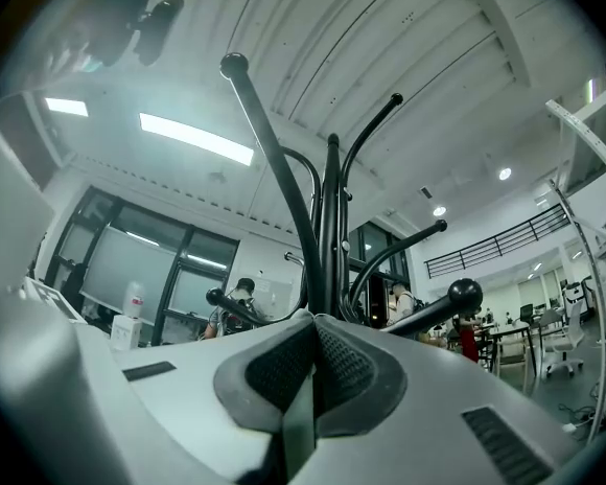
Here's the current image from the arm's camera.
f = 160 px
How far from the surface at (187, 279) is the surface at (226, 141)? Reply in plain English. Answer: It's about 7.6 feet.
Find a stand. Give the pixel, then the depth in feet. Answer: (331, 232), 0.6 feet
